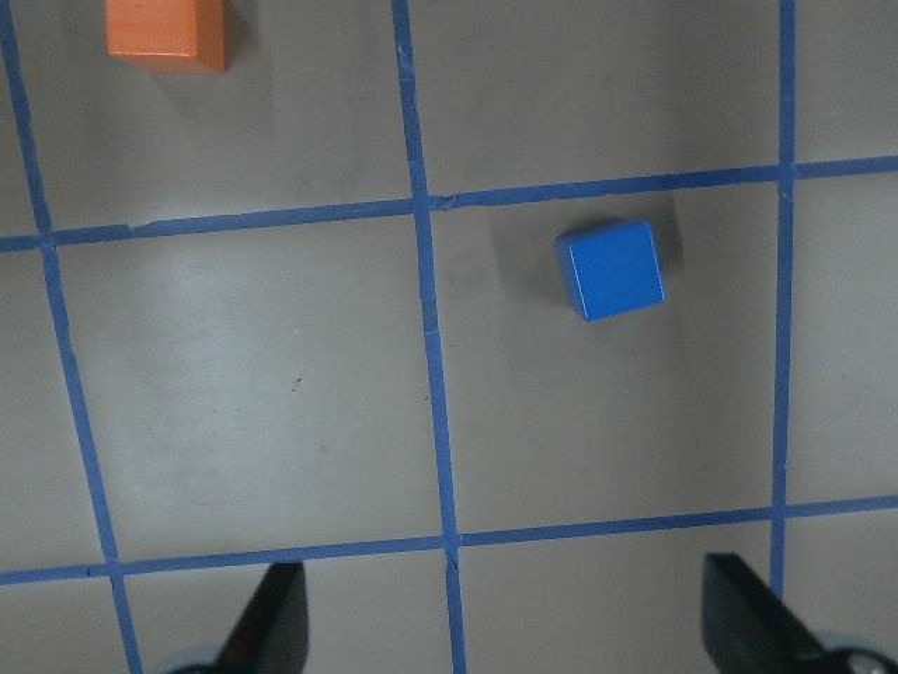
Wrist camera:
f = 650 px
camera depth of the blue block (centimetres): 38.1
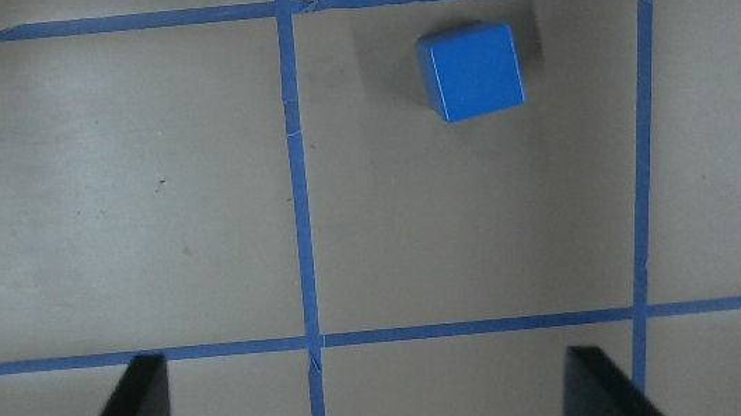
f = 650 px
camera depth of the blue block (centimetres): 38.3
